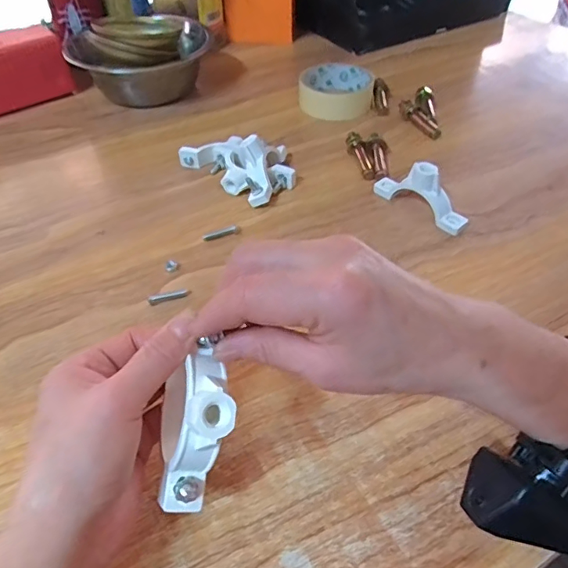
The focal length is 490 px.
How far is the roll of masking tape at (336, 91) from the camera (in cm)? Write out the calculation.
Opposite edges: (298, 91), (373, 91)
Actual size ~ 8.8 cm
Apparent size = 373 - 298 = 75 px
Distance = focal length * actual size / apparent size = 490 * 8.8 / 75 = 57.5 cm
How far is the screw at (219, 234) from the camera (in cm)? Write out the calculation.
Opposite edges: (202, 238), (239, 228)
Actual size ~ 3.3 cm
Apparent size = sqrt((239 - 202)**2 + (238 - 228)**2) = 38 px
Distance = focal length * actual size / apparent size = 490 * 3.3 / 38 = 42.6 cm
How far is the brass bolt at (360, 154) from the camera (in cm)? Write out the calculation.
Opposite edges: (351, 131), (369, 180)
Actual size ~ 5.1 cm
Apparent size = sqrt((369 - 351)**2 + (180 - 131)**2) = 52 px
Distance = focal length * actual size / apparent size = 490 * 5.1 / 52 = 48.1 cm
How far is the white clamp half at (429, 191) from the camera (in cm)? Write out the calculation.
Opposite edges: (378, 180), (464, 227)
Actual size ~ 8.4 cm
Apparent size = sqrt((464 - 378)**2 + (227 - 180)**2) = 98 px
Distance = focal length * actual size / apparent size = 490 * 8.4 / 98 = 42.0 cm
